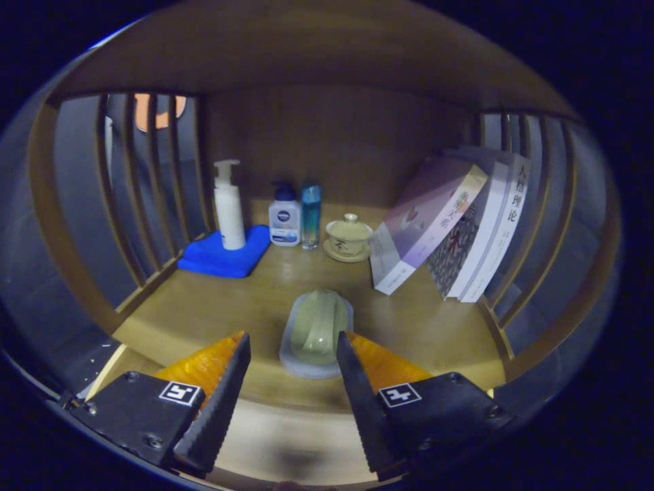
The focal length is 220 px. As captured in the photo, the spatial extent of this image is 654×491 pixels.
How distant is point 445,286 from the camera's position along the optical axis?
0.30 meters

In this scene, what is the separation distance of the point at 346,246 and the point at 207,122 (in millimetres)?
393

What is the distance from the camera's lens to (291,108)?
30.9 cm

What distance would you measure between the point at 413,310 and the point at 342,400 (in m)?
0.17

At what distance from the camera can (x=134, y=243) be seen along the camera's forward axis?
0.71 m

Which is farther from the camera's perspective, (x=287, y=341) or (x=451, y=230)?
(x=451, y=230)

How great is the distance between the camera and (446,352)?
20.3 cm

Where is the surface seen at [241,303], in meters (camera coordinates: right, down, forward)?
(-0.113, 0.090, 0.270)

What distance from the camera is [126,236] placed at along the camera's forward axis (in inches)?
8.09

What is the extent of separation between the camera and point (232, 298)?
0.28 meters

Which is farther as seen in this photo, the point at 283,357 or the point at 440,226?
the point at 440,226

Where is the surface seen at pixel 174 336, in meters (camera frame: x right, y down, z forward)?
(-0.182, 0.129, 0.196)

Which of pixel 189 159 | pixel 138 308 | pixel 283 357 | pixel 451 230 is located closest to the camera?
pixel 283 357

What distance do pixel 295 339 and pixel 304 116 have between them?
381 mm

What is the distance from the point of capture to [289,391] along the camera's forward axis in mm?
162

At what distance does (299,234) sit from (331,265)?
0.305 ft

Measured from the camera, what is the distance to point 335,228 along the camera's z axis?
36.2cm

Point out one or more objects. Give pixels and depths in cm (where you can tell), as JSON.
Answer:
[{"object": "slim blue bottle", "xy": [310, 215], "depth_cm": 37.9}, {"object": "folded blue cloth", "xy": [223, 256], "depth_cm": 33.1}, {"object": "wooden countertop", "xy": [198, 314], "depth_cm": 23.9}, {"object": "small white bottle", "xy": [285, 219], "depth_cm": 38.6}, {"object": "clear wrapper", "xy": [318, 332]}, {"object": "saucer", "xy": [355, 258], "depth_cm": 36.3}]
